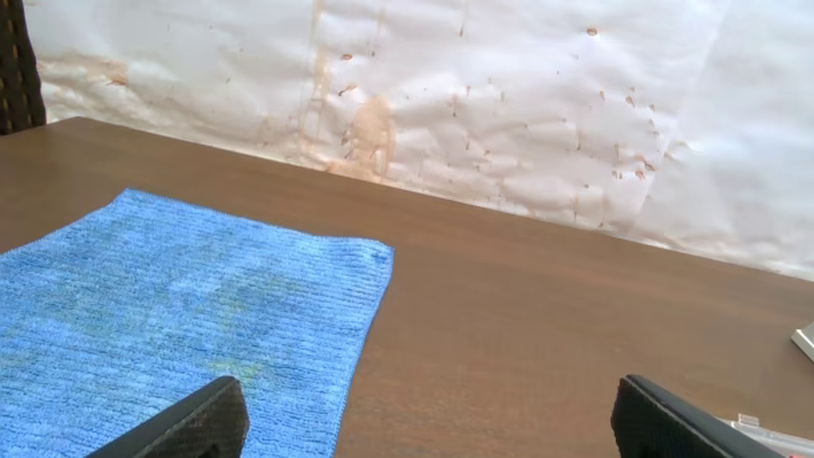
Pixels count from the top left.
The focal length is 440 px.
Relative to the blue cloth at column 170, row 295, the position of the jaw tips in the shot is lower.
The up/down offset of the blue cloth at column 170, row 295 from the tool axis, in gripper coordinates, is 12 cm down.
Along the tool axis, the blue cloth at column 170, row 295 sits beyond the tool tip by 20 cm.
